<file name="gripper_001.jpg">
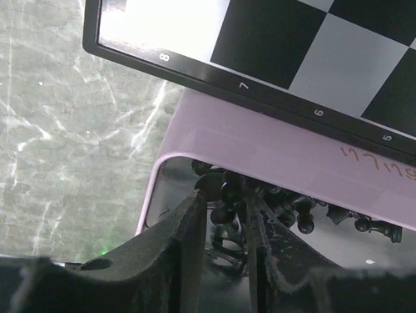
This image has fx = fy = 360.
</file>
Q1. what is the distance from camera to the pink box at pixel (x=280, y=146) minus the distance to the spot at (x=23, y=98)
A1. -0.045 m

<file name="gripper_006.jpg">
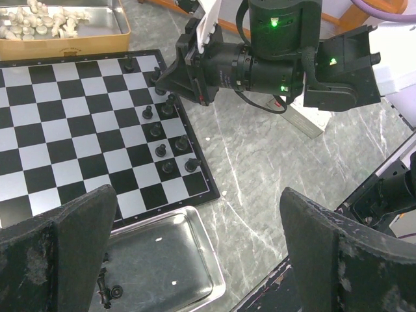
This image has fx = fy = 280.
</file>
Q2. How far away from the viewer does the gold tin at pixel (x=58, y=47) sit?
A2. 0.410 m

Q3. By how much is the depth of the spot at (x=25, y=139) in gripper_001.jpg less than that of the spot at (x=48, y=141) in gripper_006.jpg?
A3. 0.172 m

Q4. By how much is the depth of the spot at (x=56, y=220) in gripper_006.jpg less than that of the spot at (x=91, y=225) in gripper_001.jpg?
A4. 0.143 m

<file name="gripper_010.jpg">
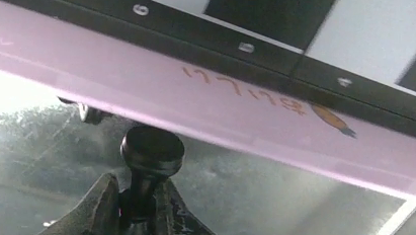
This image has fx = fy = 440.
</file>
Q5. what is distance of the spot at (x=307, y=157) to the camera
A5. 0.110 m

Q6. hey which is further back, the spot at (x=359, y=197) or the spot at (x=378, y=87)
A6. the spot at (x=359, y=197)

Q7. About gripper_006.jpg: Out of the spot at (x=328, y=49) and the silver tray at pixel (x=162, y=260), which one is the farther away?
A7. the silver tray at pixel (x=162, y=260)

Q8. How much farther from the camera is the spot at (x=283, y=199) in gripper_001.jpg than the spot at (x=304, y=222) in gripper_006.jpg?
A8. 0.060 m

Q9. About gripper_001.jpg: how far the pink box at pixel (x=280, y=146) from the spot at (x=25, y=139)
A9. 0.137 m

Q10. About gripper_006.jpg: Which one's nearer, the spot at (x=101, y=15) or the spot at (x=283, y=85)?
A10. the spot at (x=283, y=85)

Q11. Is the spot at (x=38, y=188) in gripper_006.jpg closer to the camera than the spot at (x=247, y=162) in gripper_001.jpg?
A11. no

